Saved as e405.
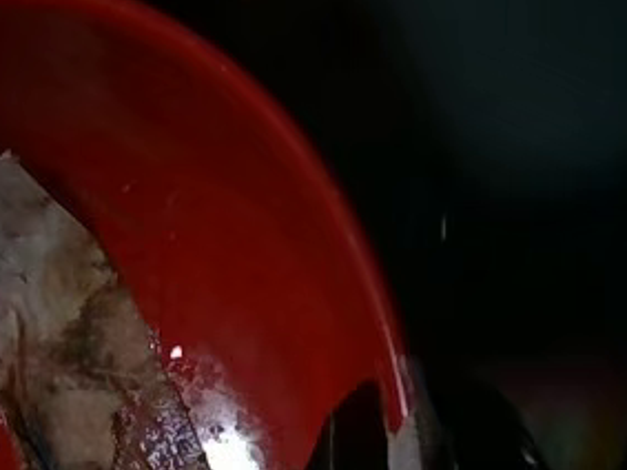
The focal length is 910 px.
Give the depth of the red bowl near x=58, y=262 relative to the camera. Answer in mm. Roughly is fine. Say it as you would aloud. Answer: One hundred fifty-five millimetres.
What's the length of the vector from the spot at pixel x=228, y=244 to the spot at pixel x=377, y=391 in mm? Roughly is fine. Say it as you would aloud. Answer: Forty-eight millimetres.
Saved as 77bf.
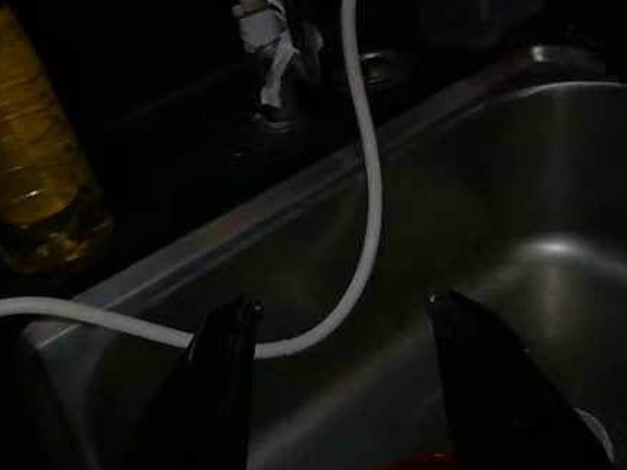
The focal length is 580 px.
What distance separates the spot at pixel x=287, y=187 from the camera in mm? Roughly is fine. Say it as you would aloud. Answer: Four hundred fifty-two millimetres.
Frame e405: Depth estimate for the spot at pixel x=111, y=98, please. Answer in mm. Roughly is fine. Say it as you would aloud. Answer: One hundred thirty millimetres.
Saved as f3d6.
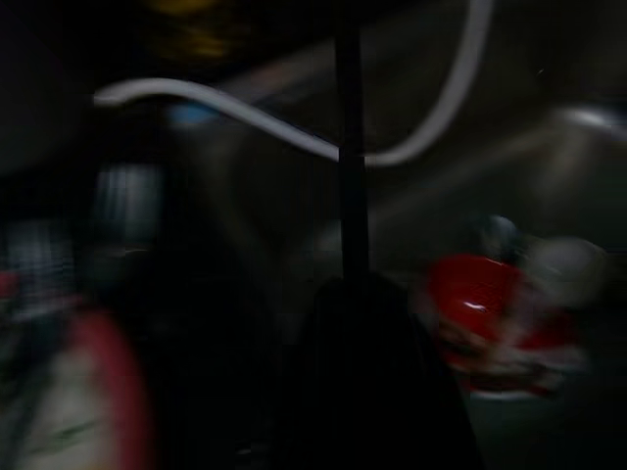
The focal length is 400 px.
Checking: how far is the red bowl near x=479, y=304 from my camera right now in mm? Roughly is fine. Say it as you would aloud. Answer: Three hundred eighty-two millimetres.
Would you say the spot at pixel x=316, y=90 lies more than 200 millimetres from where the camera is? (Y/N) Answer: Y.
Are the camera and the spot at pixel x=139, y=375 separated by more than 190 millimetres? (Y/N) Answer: N.
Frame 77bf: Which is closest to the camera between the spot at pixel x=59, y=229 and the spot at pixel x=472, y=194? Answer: The spot at pixel x=59, y=229.
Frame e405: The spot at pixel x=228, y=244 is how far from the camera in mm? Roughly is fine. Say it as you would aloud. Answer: One hundred thirty-six millimetres.
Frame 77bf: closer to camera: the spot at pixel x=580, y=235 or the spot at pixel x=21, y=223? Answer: The spot at pixel x=21, y=223.
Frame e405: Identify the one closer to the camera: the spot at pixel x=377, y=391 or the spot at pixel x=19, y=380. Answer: The spot at pixel x=377, y=391.
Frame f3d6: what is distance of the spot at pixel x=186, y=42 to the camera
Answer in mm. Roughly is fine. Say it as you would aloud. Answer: Three hundred ten millimetres.
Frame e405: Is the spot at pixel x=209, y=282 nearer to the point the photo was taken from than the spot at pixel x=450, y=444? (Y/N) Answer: N.
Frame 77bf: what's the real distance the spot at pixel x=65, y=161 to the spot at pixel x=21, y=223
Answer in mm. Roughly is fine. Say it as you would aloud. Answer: Fifty-one millimetres.
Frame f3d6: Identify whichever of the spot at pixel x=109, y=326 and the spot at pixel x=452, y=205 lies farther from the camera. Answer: The spot at pixel x=452, y=205.
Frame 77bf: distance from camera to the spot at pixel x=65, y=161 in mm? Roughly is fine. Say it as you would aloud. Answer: Three hundred eighty-six millimetres.
